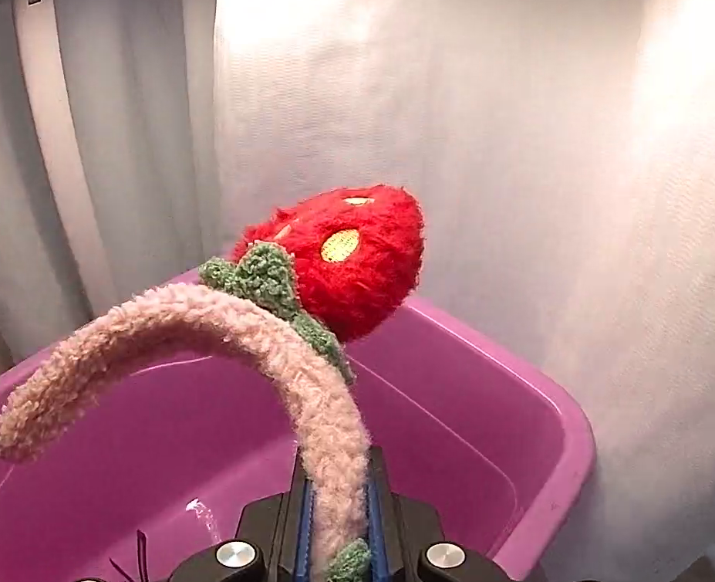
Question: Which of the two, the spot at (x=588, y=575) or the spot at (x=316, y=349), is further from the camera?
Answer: spot at (x=588, y=575)

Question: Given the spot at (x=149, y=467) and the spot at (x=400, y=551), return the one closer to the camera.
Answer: spot at (x=400, y=551)

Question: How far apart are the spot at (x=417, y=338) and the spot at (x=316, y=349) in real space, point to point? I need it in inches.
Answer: 6.4

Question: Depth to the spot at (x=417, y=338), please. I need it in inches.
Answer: 10.9

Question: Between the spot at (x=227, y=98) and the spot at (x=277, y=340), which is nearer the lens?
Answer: spot at (x=277, y=340)

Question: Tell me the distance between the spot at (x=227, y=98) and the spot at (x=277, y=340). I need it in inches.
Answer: 8.3

